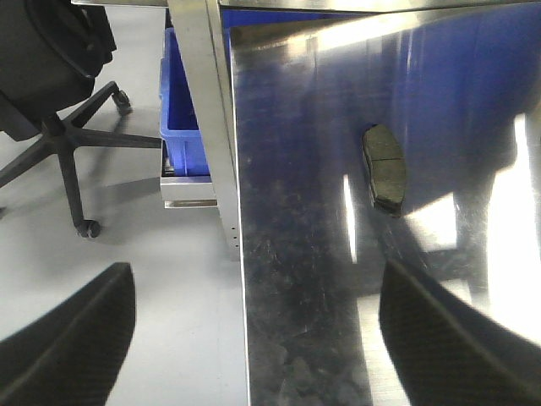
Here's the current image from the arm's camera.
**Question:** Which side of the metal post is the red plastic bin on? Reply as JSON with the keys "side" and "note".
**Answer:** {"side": "left", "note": "The plastic bin beside the post is blue, not red."}

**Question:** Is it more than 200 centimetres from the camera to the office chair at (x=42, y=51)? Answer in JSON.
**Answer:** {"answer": false}

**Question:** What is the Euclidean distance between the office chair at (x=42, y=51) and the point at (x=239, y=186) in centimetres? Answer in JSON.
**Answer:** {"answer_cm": 76.1}

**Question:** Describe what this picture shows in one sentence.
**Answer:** A small dark block-like object lies on a shiny, reflective surface, with a metal frame, a plastic bin and part of a wheeled chair on a pale floor to the left, and two dark, blurry gripper fingers at the bottom.

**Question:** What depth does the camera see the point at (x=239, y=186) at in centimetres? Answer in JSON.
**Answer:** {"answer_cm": 43.1}

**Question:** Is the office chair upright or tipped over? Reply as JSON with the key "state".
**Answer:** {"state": "upright"}

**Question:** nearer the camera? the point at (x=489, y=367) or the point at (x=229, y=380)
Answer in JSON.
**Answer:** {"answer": "point at (x=489, y=367)"}

